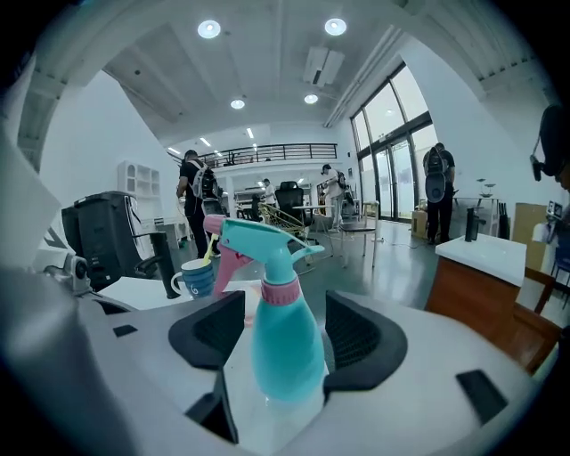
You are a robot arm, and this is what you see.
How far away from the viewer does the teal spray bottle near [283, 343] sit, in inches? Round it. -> About 4 inches from the camera.
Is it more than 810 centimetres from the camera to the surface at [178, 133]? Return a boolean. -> False
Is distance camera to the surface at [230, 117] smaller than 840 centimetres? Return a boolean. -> True
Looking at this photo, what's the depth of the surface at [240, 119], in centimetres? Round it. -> It's 432 centimetres away.
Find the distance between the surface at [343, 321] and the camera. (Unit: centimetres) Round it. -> The surface at [343, 321] sits about 7 centimetres away.
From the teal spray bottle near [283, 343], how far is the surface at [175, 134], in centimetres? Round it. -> I'd say 710 centimetres.
